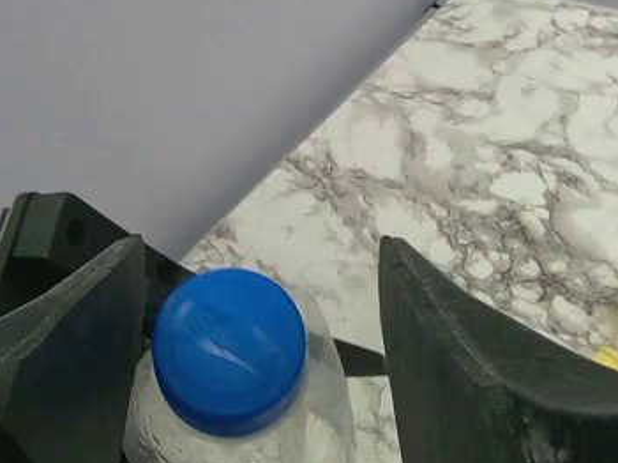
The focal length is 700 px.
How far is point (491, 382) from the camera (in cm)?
7.2
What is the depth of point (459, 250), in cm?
67.7
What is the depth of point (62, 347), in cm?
9.8
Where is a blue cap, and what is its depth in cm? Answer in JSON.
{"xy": [228, 345], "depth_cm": 12.5}
